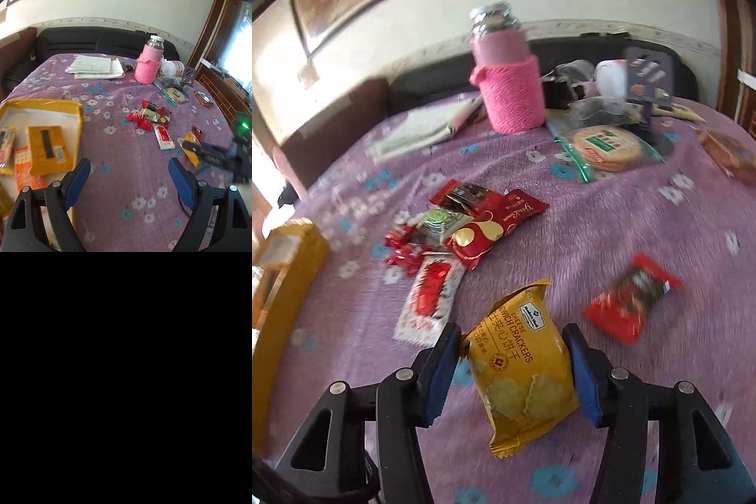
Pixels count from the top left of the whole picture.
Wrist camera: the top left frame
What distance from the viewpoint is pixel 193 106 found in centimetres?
40.9

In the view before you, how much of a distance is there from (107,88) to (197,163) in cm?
30.6

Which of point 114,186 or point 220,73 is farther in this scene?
point 220,73

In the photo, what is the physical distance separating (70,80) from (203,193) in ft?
1.361

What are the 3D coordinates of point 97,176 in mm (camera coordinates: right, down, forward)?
(-48, 85, 188)

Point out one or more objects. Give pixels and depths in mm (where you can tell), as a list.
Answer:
- brown wrapped cake (203, 99): 430 mm
- yellow tray (78, 120): 202 mm
- wooden cabinet (232, 92)
- bagged round biscuit (174, 94): 403 mm
- pink-sleeved bottle (149, 64): 356 mm
- dark sofa (96, 43): 1074 mm

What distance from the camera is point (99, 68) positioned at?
417mm

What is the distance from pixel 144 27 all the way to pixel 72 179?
1.740 meters

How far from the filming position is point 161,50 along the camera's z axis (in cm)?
32.9

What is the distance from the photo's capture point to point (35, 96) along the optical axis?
0.247m

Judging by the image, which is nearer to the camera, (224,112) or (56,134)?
(56,134)

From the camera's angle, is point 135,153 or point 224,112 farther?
point 224,112

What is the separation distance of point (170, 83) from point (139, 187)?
1.319 ft

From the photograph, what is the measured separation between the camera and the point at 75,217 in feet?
0.433

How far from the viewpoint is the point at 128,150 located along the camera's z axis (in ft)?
0.772

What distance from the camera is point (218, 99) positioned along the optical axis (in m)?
0.870

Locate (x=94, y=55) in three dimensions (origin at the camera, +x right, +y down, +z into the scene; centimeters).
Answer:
(-16.4, -35.9, 51.3)

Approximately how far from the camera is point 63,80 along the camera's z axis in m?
0.334
